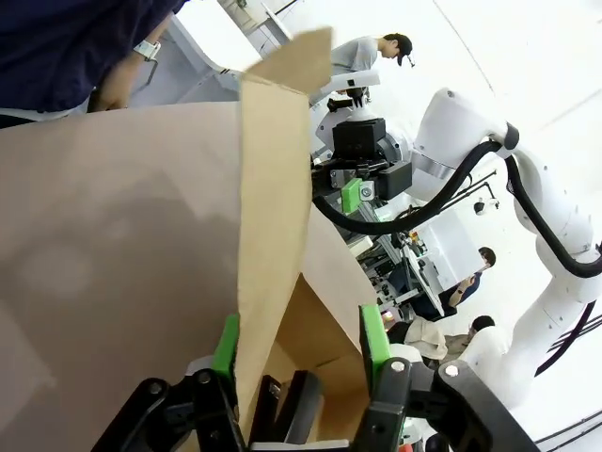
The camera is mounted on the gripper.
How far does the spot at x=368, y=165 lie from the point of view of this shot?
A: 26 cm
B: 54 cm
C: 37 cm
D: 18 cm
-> C
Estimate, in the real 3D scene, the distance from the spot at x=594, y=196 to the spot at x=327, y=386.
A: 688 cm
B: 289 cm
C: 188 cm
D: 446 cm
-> D
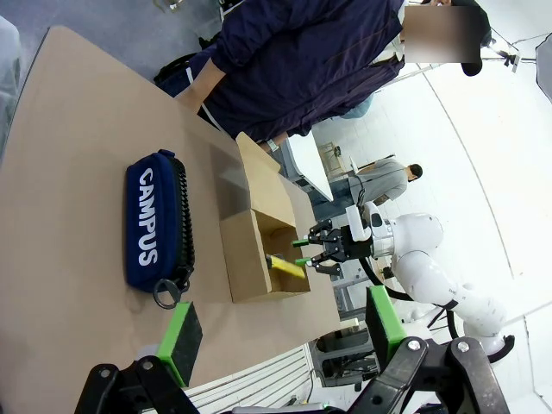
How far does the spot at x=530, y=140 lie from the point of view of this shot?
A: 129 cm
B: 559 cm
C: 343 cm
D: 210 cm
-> C
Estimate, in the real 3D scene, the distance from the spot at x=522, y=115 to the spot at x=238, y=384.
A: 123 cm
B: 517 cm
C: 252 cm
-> B
